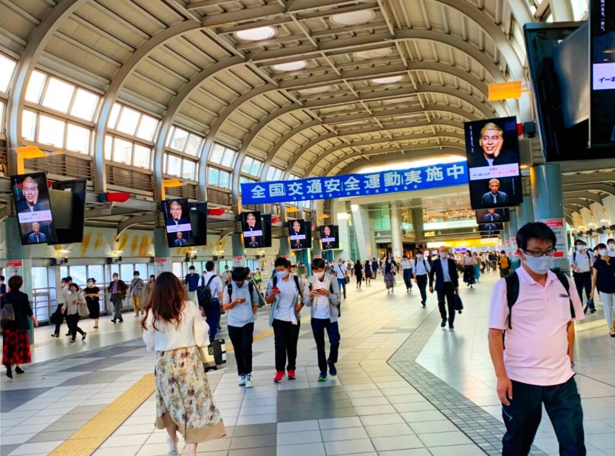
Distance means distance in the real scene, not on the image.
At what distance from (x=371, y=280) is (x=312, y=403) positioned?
131 ft

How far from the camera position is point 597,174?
21766 millimetres

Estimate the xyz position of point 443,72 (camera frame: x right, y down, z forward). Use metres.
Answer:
(6.49, -7.39, 26.98)

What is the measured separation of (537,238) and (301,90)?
2772cm

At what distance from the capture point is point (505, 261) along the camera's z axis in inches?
971

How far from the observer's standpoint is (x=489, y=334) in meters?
3.27

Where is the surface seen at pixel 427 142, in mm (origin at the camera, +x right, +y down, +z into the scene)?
(9447, -6724, 44625)

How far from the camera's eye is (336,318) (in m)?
7.85

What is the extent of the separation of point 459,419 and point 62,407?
16.2 ft

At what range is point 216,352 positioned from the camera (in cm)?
512

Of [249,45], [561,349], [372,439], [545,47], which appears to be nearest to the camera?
[561,349]

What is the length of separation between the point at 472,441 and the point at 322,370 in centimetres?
325

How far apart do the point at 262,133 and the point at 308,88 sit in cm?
664

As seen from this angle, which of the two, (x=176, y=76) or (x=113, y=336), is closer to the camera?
(x=113, y=336)

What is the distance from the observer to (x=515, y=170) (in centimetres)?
1250

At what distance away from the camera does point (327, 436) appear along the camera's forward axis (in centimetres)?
518

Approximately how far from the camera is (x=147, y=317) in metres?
4.76

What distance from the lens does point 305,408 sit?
6250 mm

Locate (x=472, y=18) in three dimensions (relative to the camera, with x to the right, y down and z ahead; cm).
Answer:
(513, -652, 1761)

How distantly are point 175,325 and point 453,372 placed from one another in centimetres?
452

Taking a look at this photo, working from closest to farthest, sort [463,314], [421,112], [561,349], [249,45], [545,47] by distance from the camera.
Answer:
[561,349]
[545,47]
[463,314]
[249,45]
[421,112]

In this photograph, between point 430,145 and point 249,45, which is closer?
point 249,45

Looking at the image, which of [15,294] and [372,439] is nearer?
[372,439]
